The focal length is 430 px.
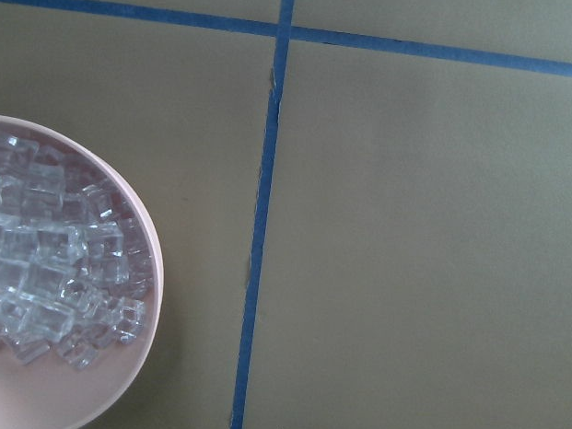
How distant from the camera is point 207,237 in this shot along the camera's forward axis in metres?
0.346

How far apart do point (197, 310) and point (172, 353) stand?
43 millimetres

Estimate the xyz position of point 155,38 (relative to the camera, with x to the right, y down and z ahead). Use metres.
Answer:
(-0.101, -0.136, 0.328)

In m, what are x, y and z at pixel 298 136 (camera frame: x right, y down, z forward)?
(0.010, -0.062, 0.338)

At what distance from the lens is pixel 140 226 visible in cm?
28.7

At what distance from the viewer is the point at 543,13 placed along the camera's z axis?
1.088 ft

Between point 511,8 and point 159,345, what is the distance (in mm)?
391

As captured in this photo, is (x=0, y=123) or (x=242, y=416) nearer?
(x=0, y=123)

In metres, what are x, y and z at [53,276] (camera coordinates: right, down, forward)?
(-0.156, 0.042, 0.287)

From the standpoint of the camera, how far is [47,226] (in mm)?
281

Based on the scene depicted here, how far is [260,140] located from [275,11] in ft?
0.326

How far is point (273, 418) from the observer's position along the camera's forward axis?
365 mm

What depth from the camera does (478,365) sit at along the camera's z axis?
0.364 m

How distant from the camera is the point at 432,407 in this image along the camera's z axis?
1.206 feet

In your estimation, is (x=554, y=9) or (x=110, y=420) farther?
(x=110, y=420)

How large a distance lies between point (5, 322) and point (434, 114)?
1.147 ft

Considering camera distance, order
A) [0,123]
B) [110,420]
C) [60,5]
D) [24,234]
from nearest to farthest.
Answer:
[0,123] → [24,234] → [60,5] → [110,420]

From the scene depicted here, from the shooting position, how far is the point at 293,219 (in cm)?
34.6

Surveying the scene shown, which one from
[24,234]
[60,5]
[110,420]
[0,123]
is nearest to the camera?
[0,123]

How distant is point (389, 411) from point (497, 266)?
0.154m

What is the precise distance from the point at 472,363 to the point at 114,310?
293 millimetres

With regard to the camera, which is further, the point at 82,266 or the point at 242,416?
the point at 242,416

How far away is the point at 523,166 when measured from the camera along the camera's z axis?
0.345 m
